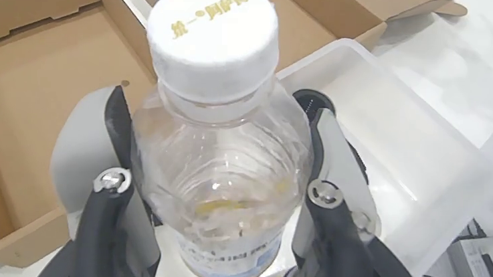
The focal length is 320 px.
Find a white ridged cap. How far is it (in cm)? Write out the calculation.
Location: (211, 33)
Edges: (150, 44), (277, 39)
Apparent size = √((277 − 150)² + (44 − 39)²) = 127 px
Physical size ≈ 3.3 cm
Depth = focal length × physical size ÷ apparent size = 320 × 3.3 ÷ 127 = 8.3 cm
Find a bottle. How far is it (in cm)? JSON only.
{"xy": [223, 141], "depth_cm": 9.9}
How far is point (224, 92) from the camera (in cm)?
8.4
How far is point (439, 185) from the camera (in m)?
0.333
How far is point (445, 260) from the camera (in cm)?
102.8
